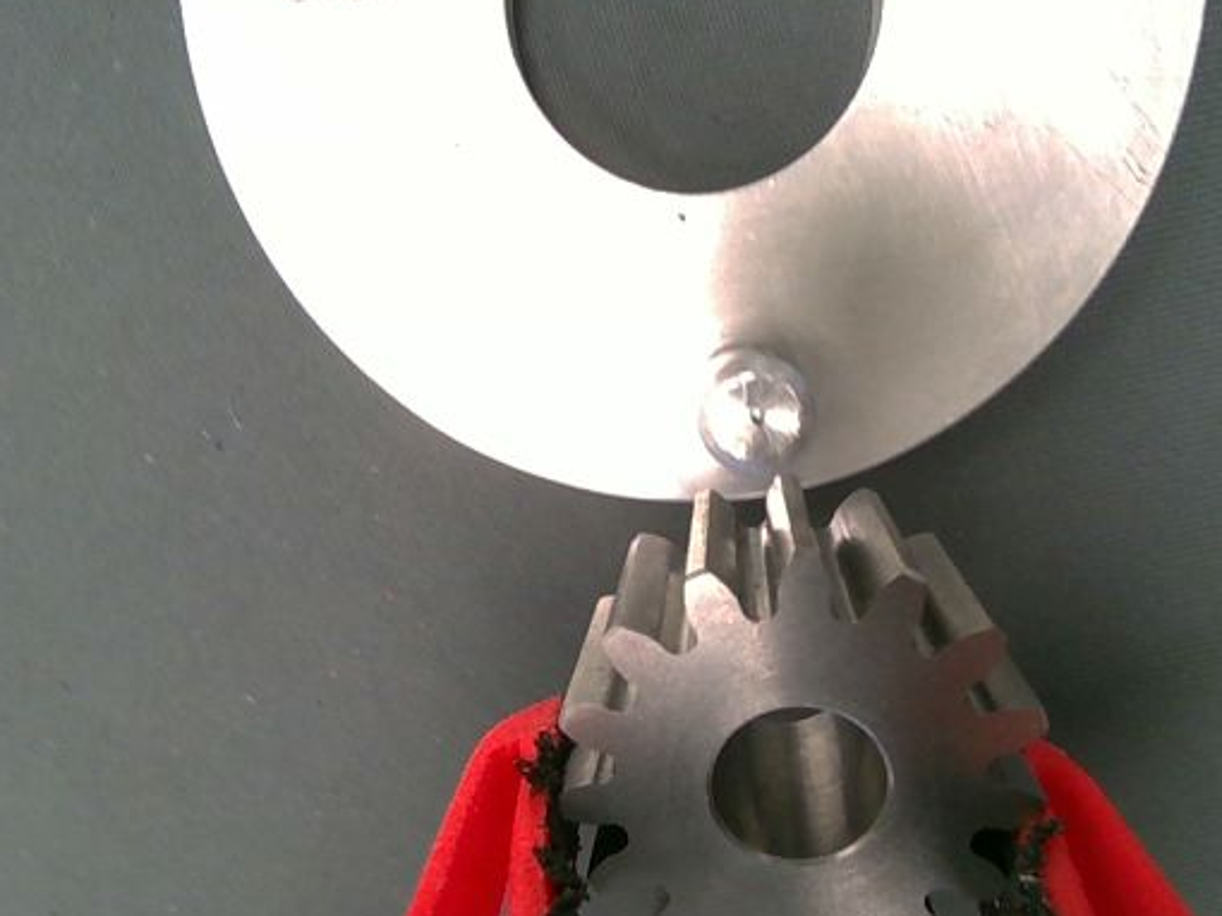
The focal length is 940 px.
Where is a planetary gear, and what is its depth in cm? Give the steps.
Location: (799, 773)
Edges: (597, 872), (980, 612)
Span in pixels = √((980 − 597)² + (872 − 612)²) = 463 px
Physical span ≈ 4.0 cm
Distance = focal length × physical span ÷ span in pixels = 940 × 4.0 ÷ 463 = 8.1 cm
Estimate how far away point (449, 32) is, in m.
0.120
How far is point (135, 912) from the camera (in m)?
0.163
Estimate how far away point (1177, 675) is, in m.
0.150
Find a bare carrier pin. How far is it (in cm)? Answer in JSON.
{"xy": [753, 406], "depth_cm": 12.7}
